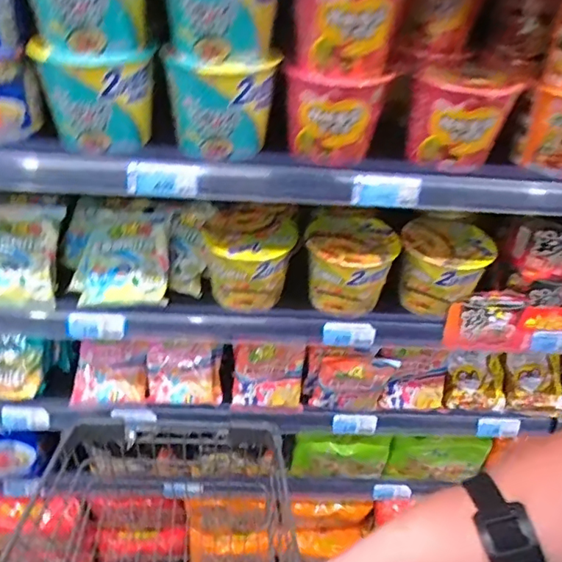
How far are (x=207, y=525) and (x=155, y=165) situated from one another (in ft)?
2.659

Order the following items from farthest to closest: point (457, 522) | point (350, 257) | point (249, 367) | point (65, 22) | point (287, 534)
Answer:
point (287, 534) > point (249, 367) > point (350, 257) > point (65, 22) > point (457, 522)

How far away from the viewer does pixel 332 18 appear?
55.6 cm

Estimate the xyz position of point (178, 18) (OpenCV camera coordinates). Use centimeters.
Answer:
(-10.8, -27.8, 56.1)

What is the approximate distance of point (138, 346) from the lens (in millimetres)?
943

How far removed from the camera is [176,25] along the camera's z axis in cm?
56.9

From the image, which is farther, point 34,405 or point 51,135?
point 34,405

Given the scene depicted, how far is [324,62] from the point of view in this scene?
59.2 cm

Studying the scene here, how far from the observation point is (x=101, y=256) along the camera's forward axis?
81.1 centimetres

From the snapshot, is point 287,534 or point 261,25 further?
point 287,534

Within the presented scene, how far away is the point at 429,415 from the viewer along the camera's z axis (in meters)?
0.954

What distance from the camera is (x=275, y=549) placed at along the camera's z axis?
3.871 ft

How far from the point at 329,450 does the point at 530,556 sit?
661 millimetres

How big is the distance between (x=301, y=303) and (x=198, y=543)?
63.2 centimetres

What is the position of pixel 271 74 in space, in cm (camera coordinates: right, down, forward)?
(-1.1, -23.4, 60.2)

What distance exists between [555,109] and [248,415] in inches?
25.69

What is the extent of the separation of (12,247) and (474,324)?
70.4cm

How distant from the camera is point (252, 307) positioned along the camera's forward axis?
31.48 inches

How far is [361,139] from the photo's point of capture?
654 millimetres

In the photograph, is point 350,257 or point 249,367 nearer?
point 350,257

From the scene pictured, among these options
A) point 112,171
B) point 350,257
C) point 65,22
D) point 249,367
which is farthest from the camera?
point 249,367

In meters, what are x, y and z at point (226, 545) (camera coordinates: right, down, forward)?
(-0.118, 0.569, 1.143)

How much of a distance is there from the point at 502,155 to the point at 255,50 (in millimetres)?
329
